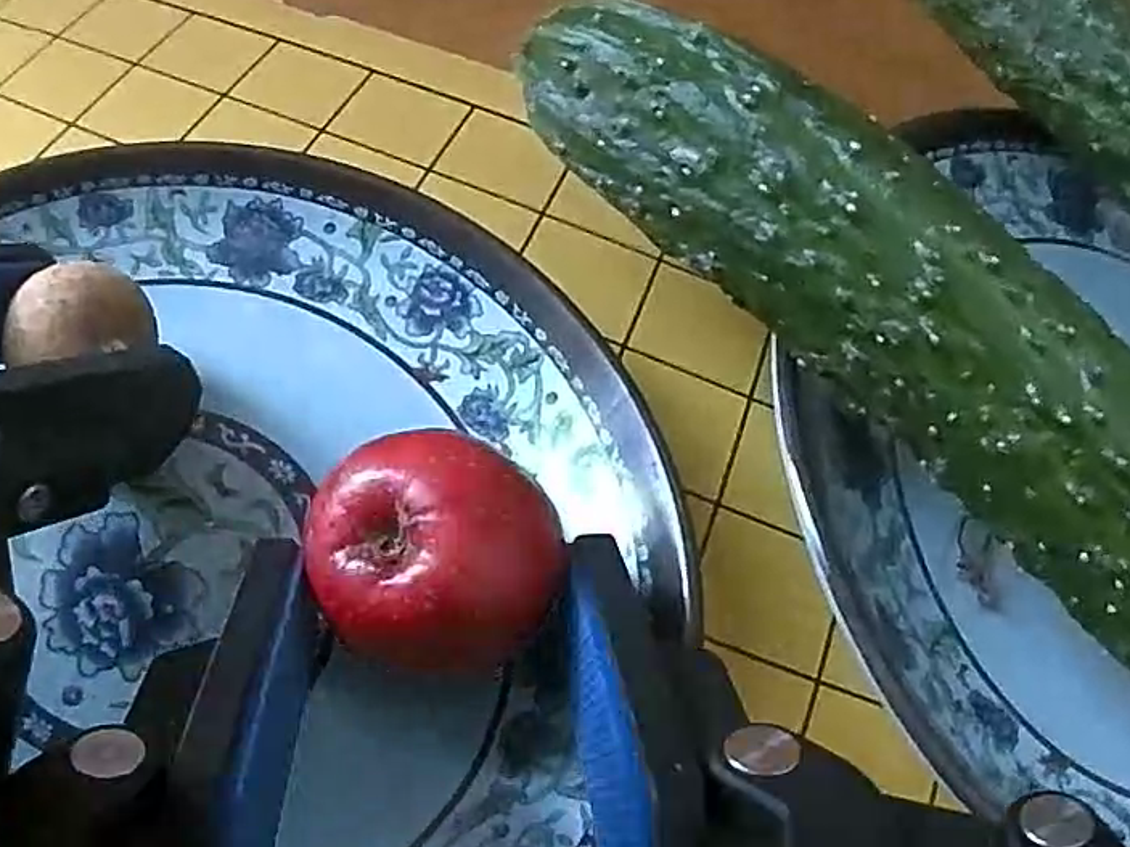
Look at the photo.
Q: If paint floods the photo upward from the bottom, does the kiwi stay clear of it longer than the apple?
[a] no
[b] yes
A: b
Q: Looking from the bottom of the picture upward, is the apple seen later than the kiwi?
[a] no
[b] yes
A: a
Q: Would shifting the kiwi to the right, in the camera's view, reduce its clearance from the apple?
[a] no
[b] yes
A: b
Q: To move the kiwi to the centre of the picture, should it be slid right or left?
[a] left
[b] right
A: b
